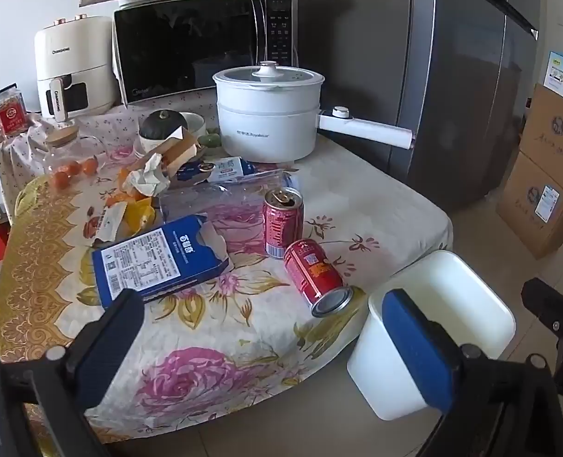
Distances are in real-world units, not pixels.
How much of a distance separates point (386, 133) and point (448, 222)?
212mm

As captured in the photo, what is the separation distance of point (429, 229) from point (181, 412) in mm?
469

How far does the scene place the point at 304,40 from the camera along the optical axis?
862mm

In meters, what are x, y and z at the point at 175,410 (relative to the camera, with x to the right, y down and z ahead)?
(-0.127, 0.231, 0.286)

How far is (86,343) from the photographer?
6.6 centimetres

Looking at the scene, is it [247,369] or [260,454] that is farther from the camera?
[260,454]

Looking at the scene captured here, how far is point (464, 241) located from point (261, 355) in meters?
0.879

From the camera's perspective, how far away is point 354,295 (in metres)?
0.348

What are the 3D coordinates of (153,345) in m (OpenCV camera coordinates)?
(-0.141, 0.134, 0.276)

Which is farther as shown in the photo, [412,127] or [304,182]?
[412,127]

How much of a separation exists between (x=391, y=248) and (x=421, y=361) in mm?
346

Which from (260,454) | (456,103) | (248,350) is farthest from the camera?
(456,103)

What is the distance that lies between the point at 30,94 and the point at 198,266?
2.808 ft

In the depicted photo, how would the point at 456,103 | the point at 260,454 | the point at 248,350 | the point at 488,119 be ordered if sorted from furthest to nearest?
the point at 488,119
the point at 456,103
the point at 260,454
the point at 248,350

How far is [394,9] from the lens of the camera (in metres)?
0.483

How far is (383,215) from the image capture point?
1.525 feet

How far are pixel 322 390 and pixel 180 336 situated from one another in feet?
1.230

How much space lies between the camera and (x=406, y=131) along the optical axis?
511mm

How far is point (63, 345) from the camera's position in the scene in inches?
9.89

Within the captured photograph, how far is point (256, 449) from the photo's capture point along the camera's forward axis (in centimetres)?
42.4

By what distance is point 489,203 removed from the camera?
1.037 meters

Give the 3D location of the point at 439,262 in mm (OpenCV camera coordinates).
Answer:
(295, 66, 470)
